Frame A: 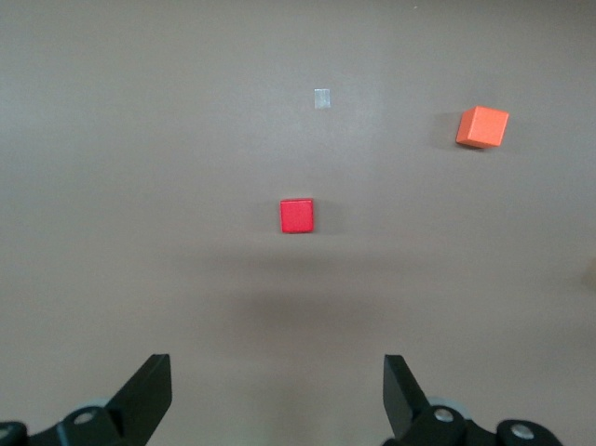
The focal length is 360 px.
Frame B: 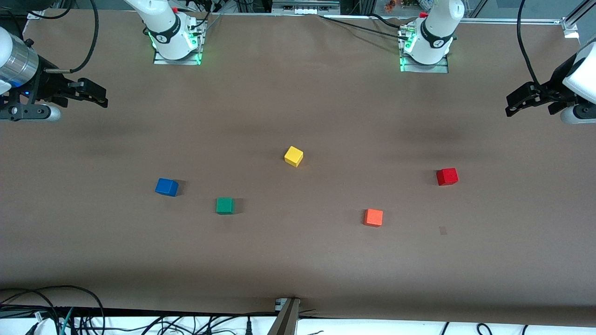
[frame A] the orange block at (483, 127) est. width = 6.3 centimeters
